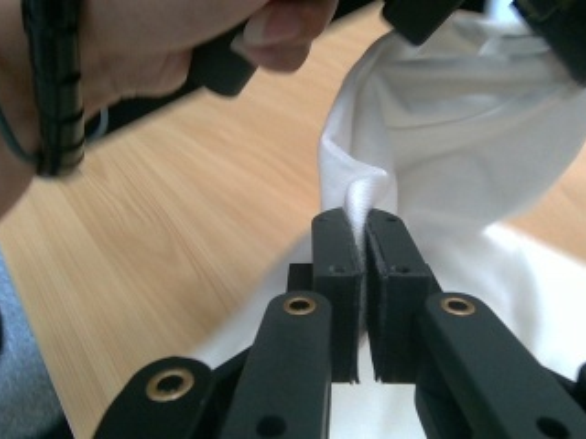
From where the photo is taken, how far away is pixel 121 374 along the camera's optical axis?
0.24 metres

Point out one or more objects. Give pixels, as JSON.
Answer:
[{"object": "cloth", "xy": [466, 138]}]

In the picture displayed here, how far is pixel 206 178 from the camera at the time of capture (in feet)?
1.20

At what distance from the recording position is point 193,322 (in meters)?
0.26

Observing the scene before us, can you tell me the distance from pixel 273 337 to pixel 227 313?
202 millimetres

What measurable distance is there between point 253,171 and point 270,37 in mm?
244

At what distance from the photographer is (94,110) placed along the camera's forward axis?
0.437ft

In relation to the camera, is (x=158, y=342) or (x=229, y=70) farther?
(x=158, y=342)

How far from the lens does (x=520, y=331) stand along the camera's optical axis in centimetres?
20.9

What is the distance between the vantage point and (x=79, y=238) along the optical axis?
1.105 ft

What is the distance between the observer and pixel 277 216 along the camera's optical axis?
31.1cm

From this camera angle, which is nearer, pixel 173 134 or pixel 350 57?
pixel 173 134

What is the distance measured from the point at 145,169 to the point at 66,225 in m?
0.09

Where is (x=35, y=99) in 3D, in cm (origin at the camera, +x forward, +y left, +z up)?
(11.5, 7.2, 3.4)

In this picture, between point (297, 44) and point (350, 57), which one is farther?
point (350, 57)

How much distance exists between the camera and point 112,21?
0.11 metres

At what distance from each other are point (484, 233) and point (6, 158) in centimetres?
25.6

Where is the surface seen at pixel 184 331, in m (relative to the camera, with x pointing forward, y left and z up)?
(0.252, 0.067, -0.070)
